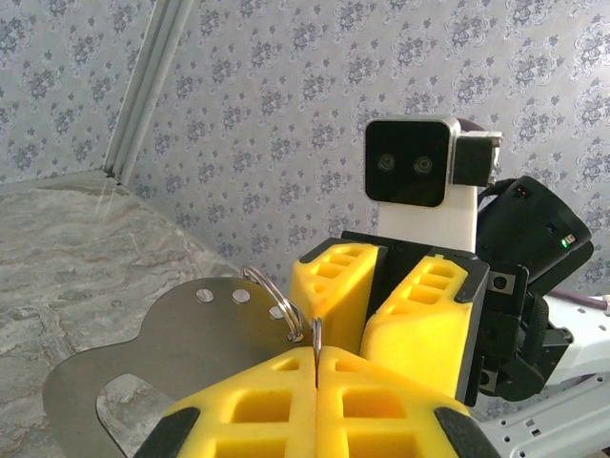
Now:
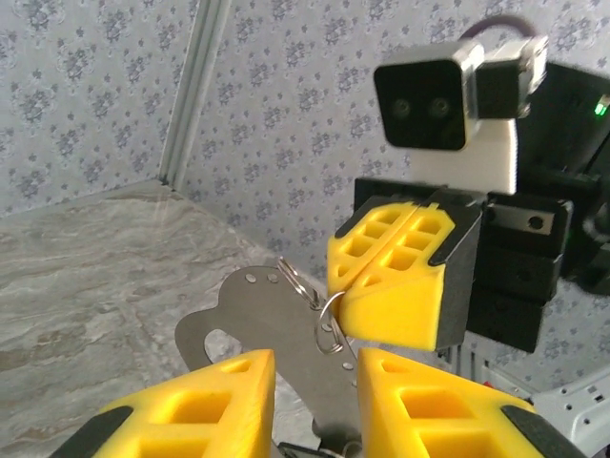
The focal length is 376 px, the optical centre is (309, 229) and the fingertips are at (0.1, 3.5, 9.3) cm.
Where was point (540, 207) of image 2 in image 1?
[502, 269]
